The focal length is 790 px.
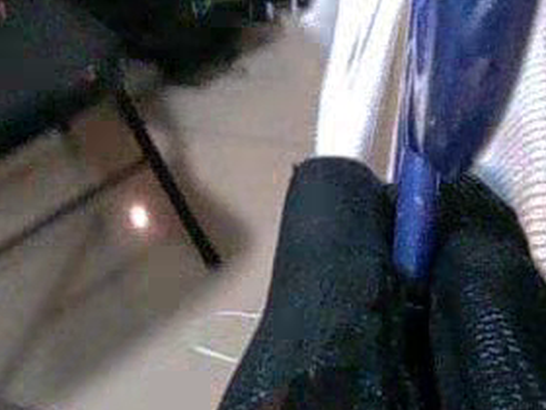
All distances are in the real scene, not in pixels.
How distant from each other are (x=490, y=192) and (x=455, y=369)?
1.00 inches

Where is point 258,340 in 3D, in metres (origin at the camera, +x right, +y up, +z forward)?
(-0.001, -0.012, 0.070)

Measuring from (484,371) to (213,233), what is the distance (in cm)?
115.0

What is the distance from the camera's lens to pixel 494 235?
0.076 meters

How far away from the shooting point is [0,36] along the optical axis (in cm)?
96.3

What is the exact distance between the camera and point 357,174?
0.283 feet

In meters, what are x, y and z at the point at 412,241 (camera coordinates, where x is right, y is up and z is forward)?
(0.014, -0.003, 0.077)

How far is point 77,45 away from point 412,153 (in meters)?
0.908

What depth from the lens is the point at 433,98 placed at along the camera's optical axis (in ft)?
0.244

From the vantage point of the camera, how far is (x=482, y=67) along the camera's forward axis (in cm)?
7.1

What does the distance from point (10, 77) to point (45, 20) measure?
10.7 centimetres

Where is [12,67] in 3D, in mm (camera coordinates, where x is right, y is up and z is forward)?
(-299, 161, 922)

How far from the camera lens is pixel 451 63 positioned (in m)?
0.072

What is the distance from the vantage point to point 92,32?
953 millimetres

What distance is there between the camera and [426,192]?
3.11 inches

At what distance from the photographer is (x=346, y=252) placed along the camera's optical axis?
73mm
